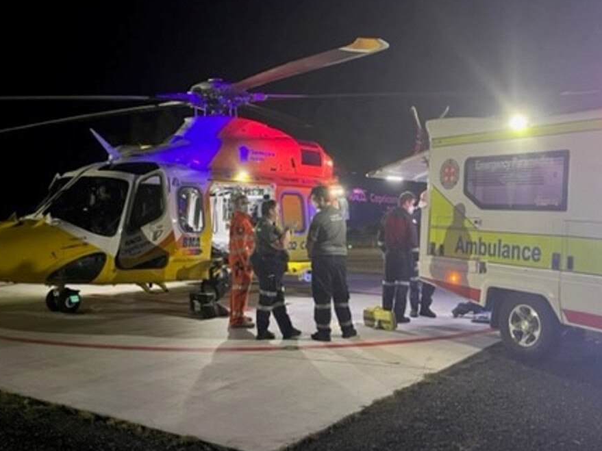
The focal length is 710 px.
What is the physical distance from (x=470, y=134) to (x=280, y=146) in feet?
16.0

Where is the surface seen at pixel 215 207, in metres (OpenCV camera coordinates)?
(-1.53, -0.33, 12.65)

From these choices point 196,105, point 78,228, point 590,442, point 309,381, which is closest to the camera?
point 590,442

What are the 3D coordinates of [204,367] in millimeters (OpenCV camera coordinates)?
(-957, 1405, 7047)

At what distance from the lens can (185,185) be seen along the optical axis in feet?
35.6

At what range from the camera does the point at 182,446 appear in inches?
190

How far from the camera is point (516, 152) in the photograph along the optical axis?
7.54 metres

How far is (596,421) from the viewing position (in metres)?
5.47

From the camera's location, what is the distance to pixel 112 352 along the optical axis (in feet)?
25.3

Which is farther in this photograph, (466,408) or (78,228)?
(78,228)

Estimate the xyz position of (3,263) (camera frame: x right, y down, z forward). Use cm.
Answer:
(-389, 50, 929)

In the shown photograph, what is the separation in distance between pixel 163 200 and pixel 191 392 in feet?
16.1

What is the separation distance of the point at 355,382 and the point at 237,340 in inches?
90.5

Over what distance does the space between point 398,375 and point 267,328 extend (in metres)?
2.19

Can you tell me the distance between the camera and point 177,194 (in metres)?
10.7

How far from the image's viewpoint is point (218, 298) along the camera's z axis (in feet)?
36.0

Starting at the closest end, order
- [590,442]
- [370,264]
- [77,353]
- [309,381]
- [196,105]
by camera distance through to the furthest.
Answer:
[590,442] < [309,381] < [77,353] < [196,105] < [370,264]

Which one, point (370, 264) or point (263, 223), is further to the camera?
point (370, 264)

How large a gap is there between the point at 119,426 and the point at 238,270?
3.82 m

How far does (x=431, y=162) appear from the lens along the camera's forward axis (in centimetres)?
872

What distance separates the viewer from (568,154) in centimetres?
701

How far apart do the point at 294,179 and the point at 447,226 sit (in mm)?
4697

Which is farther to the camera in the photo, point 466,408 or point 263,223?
point 263,223
